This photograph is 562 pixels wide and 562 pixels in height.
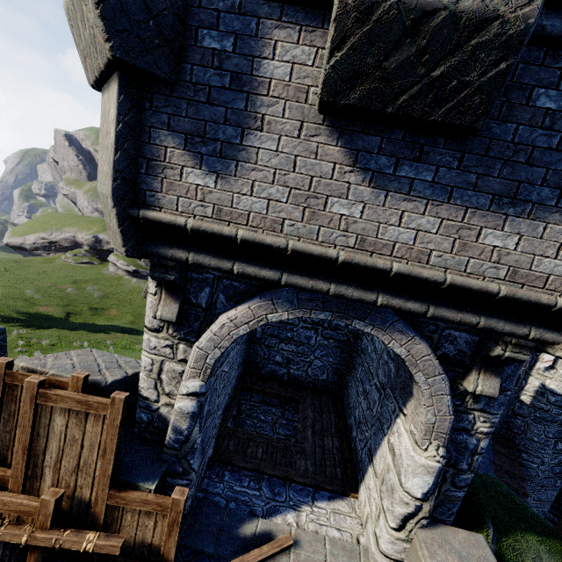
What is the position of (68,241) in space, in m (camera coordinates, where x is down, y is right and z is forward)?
(-7.87, -42.89, 56.59)

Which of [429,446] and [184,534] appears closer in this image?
[429,446]

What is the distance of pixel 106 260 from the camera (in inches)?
2260

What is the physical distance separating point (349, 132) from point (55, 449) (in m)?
4.88

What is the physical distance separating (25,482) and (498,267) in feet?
19.2

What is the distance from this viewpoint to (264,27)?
2506mm

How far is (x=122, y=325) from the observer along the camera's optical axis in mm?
36688

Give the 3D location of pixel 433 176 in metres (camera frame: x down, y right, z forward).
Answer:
(-0.98, 1.42, 2.63)

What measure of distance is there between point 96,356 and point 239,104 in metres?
4.53

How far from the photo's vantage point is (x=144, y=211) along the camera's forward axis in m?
2.93

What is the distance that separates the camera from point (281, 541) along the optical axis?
13.4 feet

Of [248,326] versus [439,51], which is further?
[248,326]

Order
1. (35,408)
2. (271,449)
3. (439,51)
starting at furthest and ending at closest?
1. (271,449)
2. (35,408)
3. (439,51)

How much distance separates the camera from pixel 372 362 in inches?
241

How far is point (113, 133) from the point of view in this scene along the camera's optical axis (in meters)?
2.70

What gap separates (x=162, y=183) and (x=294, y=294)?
72.2 inches

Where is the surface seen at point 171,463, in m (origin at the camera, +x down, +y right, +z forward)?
(2.54, -1.52, 3.91)

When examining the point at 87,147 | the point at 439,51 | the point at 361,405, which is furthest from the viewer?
the point at 87,147

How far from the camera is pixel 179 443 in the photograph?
3.82 metres

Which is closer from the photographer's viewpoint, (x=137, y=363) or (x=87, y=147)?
(x=137, y=363)

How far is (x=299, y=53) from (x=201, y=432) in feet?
15.0

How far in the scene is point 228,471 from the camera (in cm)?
516

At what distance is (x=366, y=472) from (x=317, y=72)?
5938 millimetres
